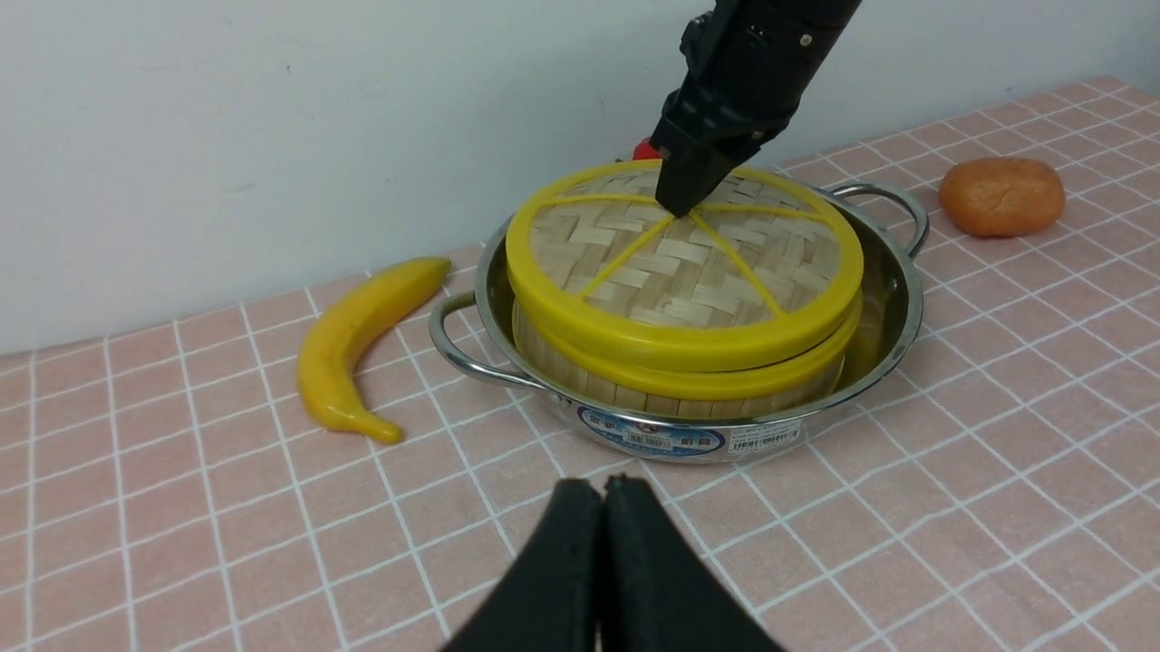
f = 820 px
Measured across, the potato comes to 62 millimeters.
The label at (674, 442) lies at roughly 439 millimeters from the camera.
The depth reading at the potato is 622 millimeters.
